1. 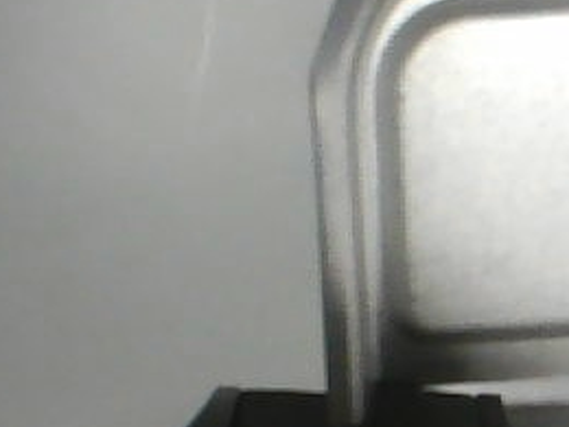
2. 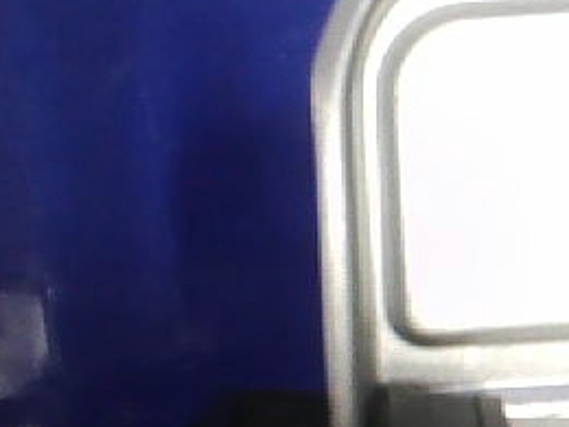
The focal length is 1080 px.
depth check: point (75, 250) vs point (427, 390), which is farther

That's point (75, 250).

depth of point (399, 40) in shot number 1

About 13.6 centimetres from the camera.

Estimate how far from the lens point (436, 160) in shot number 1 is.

It's about 14.3 centimetres away.

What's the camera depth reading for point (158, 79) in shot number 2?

Estimated at 30.2 centimetres.

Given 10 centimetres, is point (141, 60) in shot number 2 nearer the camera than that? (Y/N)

N

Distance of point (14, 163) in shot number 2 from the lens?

That's 30.2 centimetres.

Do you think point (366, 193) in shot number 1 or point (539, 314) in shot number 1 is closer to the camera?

Point (366, 193) in shot number 1.

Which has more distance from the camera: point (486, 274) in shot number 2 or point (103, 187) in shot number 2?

Point (103, 187) in shot number 2 is more distant.

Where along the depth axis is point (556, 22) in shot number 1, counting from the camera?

That's 14.1 centimetres.

